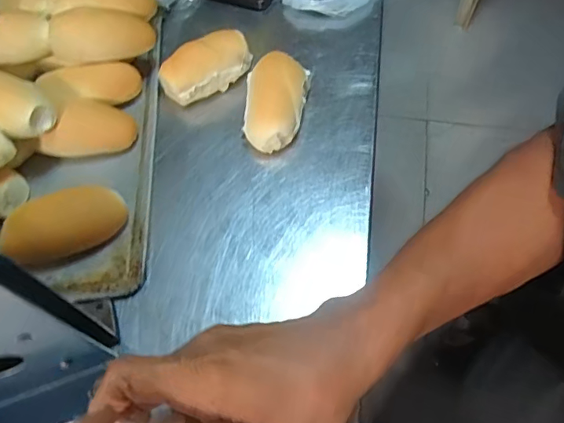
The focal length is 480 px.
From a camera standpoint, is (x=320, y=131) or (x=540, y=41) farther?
(x=540, y=41)

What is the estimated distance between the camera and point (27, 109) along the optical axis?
0.361 metres

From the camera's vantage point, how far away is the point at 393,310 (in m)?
0.266

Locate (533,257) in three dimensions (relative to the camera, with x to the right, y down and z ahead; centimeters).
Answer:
(16.3, 2.9, 30.8)

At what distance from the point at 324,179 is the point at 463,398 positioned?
20.6 centimetres

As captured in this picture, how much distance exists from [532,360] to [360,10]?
347 millimetres

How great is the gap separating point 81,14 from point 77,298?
244 millimetres

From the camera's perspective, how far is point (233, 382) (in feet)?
0.769

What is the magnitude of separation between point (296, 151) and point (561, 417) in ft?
0.842

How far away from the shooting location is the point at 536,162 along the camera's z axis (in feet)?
1.038

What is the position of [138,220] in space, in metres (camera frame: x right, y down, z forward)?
(-0.112, 0.007, 0.377)

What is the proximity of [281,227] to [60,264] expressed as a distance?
167 millimetres

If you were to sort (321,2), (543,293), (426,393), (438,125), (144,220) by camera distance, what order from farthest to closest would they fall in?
(438,125) > (321,2) > (426,393) > (144,220) > (543,293)

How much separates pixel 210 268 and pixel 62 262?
0.109 m

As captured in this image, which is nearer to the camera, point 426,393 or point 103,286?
point 103,286

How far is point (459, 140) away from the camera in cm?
123.3

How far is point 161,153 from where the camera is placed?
421 mm

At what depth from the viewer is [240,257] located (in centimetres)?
37.2

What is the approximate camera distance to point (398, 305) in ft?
0.881

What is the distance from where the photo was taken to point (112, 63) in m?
0.423

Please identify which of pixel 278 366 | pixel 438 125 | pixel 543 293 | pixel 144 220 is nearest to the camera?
pixel 278 366

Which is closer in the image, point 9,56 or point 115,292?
point 115,292

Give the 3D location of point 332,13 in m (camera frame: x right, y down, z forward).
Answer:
(0.051, -0.198, 0.466)
